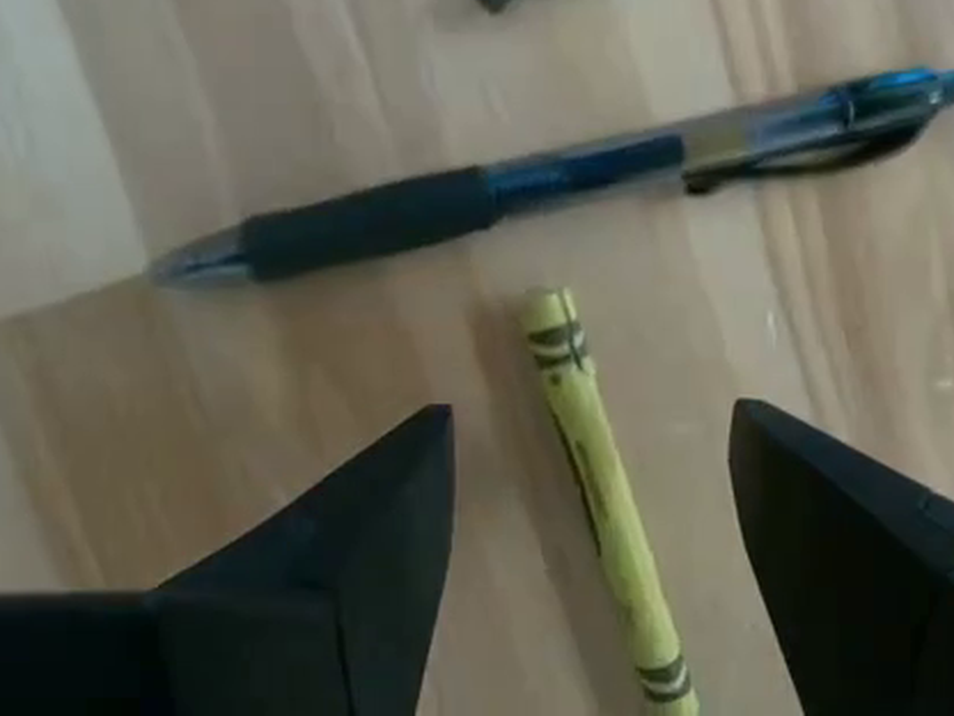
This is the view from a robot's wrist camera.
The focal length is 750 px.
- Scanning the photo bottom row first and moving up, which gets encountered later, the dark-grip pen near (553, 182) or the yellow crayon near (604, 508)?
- the dark-grip pen
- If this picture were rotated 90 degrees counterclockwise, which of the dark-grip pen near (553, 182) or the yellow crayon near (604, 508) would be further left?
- the dark-grip pen
